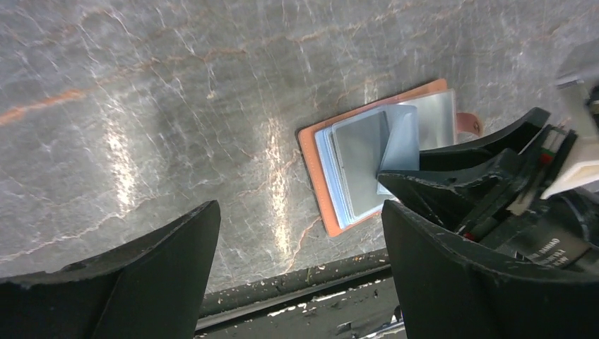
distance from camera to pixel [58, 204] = 201 mm
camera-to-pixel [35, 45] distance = 181 mm
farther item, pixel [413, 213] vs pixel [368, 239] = pixel [368, 239]
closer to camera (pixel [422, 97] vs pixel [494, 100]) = pixel [422, 97]
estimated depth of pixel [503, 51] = 324 mm
